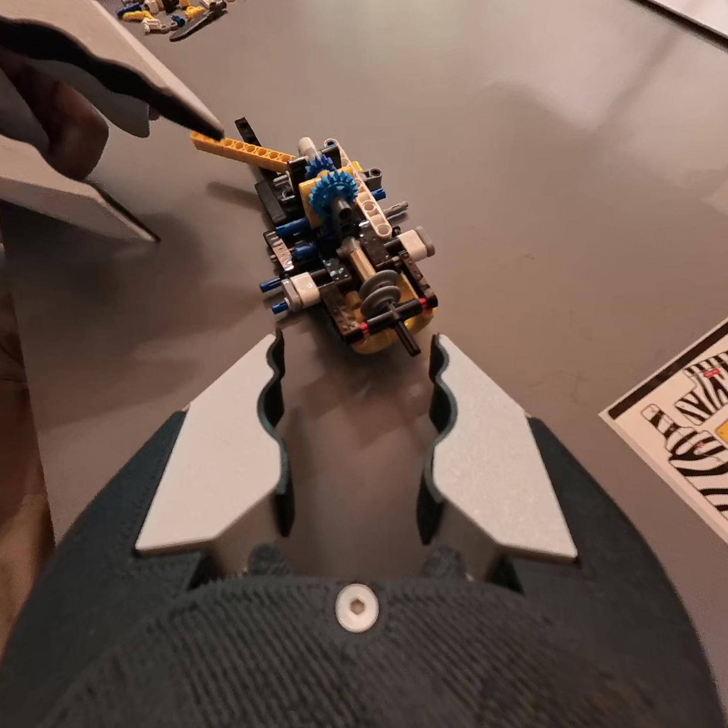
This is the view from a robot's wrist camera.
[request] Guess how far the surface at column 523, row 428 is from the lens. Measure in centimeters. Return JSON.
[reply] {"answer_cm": 8.7}
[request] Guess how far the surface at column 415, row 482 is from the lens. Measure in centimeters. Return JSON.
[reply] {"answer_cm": 15.2}
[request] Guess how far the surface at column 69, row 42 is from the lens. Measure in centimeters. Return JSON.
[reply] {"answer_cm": 14.0}
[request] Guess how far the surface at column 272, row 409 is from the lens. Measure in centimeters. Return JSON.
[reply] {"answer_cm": 10.3}
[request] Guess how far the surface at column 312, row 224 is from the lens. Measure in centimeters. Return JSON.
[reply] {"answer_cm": 16.2}
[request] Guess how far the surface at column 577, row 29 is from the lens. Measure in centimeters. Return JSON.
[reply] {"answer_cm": 28.4}
